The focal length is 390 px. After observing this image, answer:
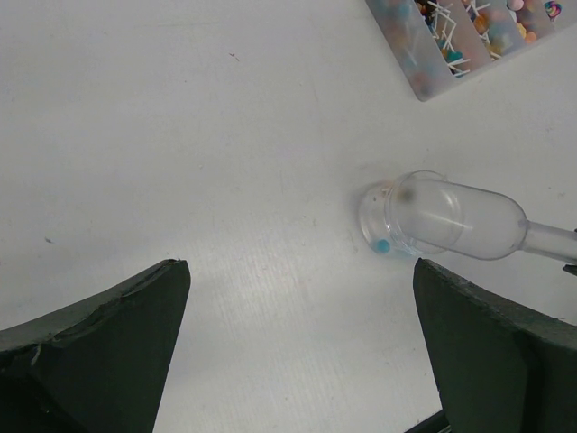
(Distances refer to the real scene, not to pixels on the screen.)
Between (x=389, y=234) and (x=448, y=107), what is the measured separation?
203 mm

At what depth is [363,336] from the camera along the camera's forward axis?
0.385 m

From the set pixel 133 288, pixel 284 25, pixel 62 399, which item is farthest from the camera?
pixel 284 25

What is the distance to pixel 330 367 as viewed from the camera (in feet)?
1.205

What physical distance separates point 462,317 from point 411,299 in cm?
32.8

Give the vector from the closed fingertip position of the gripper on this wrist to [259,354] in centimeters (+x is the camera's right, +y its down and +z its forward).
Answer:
(-3.0, 10.3, 19.8)

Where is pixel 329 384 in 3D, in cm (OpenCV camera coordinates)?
(3.9, 15.8, 36.4)

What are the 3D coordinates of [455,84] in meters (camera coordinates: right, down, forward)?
(0.188, -0.149, 0.433)

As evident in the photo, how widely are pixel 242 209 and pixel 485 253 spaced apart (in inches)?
8.46

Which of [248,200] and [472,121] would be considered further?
[472,121]

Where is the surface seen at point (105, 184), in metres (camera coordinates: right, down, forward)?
(-0.152, -0.026, 0.330)

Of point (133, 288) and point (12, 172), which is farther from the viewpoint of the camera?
point (12, 172)

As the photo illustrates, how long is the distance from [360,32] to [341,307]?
12.24 inches

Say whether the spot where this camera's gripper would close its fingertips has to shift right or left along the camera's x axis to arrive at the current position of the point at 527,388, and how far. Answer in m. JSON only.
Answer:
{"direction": "right", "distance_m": 0.041}

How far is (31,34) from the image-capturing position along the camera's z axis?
331mm

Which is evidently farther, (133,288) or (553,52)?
(553,52)

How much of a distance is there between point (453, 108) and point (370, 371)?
1.078 ft

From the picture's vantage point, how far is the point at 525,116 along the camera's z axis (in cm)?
52.5

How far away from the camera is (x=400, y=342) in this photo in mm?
397

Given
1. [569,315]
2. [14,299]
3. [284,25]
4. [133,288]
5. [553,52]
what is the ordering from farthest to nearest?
[553,52]
[569,315]
[284,25]
[14,299]
[133,288]

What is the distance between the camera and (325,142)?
0.409 metres

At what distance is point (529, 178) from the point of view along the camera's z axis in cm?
50.6

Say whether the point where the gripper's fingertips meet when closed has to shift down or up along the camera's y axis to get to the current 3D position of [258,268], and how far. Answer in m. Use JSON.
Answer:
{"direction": "down", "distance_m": 0.028}

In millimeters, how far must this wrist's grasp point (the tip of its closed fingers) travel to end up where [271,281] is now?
218

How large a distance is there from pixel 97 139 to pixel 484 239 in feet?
1.086

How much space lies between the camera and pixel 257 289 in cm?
35.7

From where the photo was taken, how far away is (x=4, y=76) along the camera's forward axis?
31.9cm
